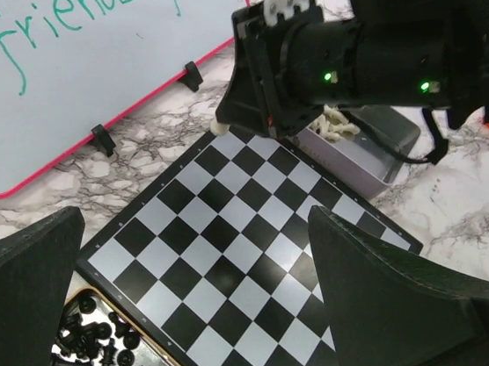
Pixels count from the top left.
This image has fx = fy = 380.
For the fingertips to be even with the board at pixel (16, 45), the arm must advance 23.9 cm.
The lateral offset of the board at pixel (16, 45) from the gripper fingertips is 17.7 cm left.
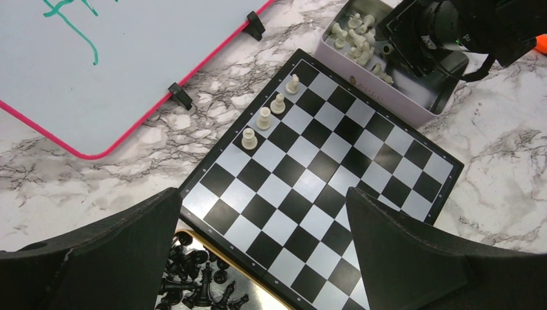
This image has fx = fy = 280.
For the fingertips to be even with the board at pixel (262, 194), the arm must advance 10.6 cm.
